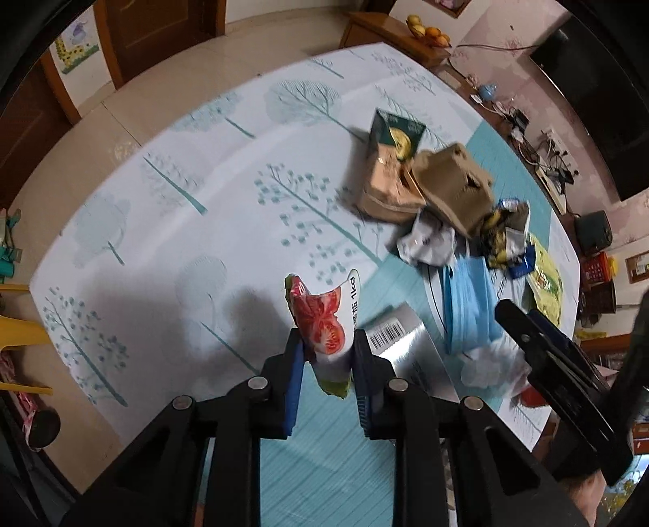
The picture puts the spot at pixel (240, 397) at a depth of 6.6 centimetres.
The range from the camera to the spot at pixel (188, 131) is 18.3 centimetres.
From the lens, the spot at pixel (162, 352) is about 14.5 centimetres away.
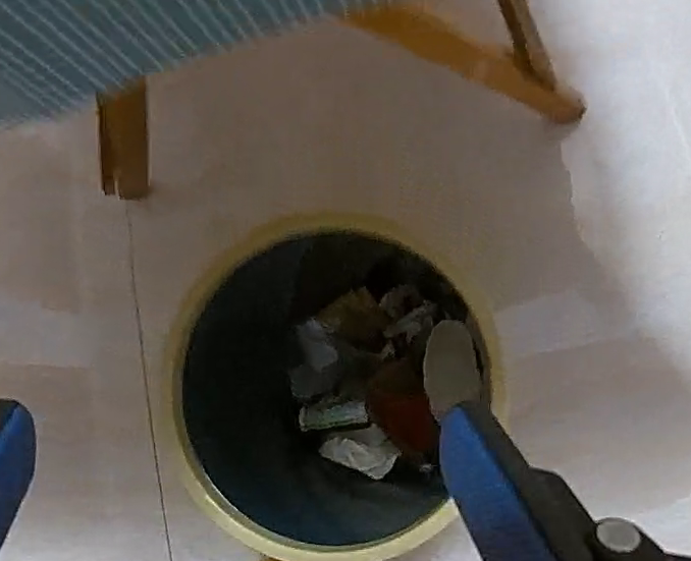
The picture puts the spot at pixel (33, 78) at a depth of 13.2 centimetres.
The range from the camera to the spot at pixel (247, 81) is 69.9 centimetres.
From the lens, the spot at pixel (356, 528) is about 44.4 centimetres away.
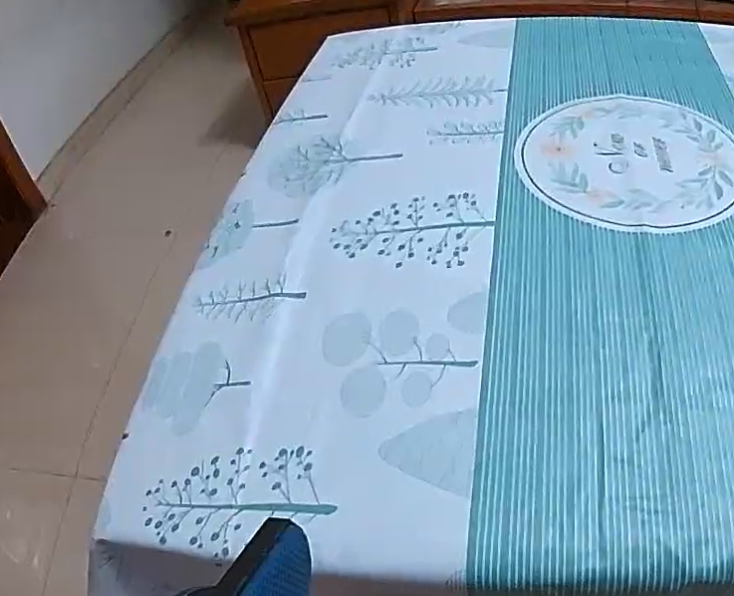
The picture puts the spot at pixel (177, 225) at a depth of 174.0 centimetres.
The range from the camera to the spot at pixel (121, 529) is 34.7 centimetres.
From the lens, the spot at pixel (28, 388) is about 146.5 centimetres away.
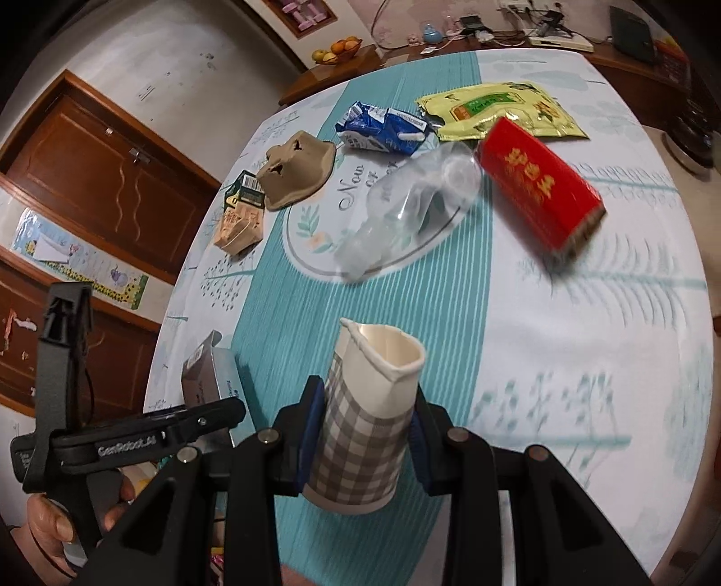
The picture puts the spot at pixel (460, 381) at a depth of 14.8 centimetres.
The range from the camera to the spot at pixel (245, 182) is 29.4 centimetres.
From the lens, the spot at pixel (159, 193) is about 155.0 centimetres away.
